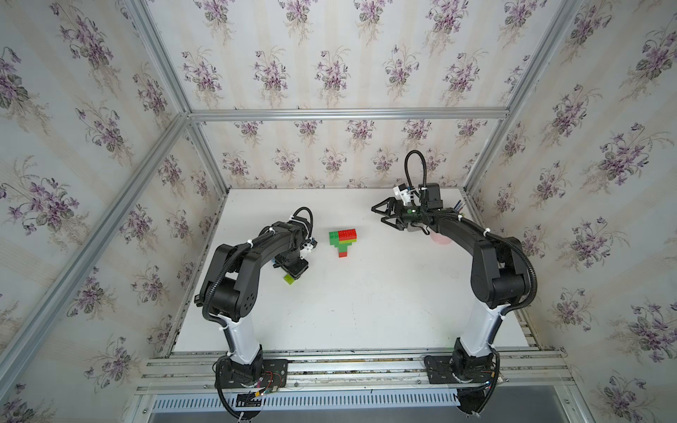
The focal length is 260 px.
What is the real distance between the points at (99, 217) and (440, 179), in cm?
125.2
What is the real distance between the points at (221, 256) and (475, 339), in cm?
60.6
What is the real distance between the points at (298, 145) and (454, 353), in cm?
90.9
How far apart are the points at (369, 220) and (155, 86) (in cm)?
87.2
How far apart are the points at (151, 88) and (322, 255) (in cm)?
77.5
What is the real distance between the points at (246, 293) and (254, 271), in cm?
4.3
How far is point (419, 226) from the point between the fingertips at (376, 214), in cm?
16.3
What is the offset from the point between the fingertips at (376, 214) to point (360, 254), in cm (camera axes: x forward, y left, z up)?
7.6, 4.8, -15.4
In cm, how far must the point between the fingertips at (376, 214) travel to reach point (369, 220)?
18.8
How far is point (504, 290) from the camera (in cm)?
51.8
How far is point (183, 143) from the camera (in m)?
0.961
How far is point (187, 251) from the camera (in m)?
0.972
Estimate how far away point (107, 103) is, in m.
0.641
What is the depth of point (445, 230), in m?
0.686
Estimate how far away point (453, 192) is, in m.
1.233
